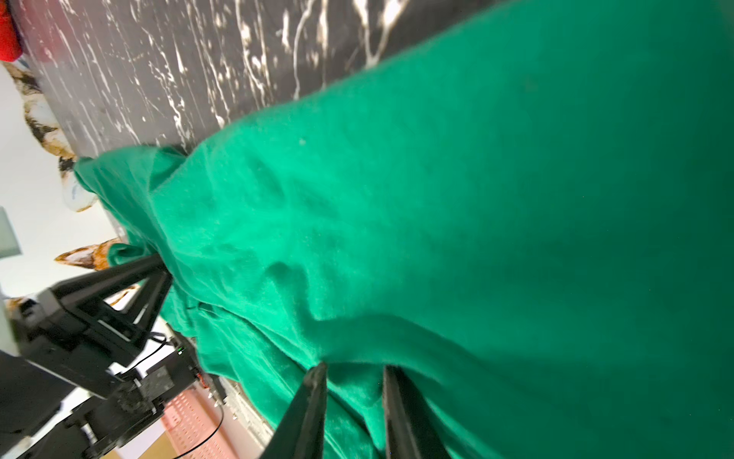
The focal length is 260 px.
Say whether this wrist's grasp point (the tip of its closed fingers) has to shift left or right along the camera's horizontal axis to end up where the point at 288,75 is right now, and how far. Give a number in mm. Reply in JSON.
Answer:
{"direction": "left", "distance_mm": 20}

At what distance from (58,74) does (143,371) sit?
42.1 cm

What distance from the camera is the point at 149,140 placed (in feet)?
0.559

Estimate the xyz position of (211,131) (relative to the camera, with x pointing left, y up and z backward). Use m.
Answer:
(0.065, 0.042, -0.116)

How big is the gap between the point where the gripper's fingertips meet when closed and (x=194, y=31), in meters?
0.135

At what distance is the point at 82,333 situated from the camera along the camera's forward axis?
0.615 feet

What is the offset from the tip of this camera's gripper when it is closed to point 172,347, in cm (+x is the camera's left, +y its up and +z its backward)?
(35.5, -15.7, -40.3)

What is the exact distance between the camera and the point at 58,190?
539mm

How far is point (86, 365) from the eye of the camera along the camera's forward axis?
0.186 meters

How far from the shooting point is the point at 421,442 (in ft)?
0.205

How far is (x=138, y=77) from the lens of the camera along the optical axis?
0.146 metres

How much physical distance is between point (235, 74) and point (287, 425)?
0.341ft

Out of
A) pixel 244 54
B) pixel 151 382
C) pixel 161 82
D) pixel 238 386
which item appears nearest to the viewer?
pixel 244 54

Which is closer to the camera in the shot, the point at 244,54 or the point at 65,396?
the point at 244,54

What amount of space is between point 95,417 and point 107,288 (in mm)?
273

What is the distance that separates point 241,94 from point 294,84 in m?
0.030

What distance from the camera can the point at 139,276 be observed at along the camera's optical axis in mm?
223

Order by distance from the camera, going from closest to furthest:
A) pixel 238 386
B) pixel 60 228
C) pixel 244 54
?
pixel 244 54 → pixel 238 386 → pixel 60 228

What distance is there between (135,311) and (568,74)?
0.300 meters

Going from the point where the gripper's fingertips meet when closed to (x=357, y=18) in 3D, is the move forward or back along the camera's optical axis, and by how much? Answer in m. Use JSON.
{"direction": "back", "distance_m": 0.038}

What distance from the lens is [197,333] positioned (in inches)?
9.81

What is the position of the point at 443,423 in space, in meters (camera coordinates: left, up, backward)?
(-0.028, -0.057, -0.082)

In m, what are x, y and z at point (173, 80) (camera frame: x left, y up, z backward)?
(0.086, 0.067, -0.121)

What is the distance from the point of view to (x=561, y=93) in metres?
0.043

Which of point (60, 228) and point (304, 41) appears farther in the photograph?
point (60, 228)

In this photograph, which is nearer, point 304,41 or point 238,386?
point 304,41
